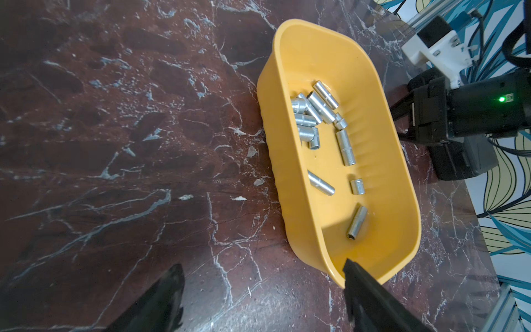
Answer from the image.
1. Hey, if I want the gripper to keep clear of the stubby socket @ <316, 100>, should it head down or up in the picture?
down
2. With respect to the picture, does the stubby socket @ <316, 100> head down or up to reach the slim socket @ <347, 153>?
down
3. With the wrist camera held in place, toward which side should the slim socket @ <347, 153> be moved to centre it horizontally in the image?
left
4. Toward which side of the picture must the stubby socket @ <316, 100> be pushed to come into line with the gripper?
left
